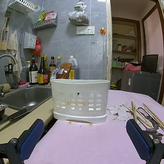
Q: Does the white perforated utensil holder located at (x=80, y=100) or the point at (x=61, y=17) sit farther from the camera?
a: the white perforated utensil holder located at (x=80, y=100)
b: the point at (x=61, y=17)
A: b
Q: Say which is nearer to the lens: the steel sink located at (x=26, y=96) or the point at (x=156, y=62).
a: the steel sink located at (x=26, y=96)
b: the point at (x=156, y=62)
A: a
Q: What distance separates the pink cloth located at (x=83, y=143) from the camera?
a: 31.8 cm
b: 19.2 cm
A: b
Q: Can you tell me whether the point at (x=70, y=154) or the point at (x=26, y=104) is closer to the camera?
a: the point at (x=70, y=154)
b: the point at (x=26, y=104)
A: a
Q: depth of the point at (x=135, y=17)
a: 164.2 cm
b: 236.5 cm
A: a
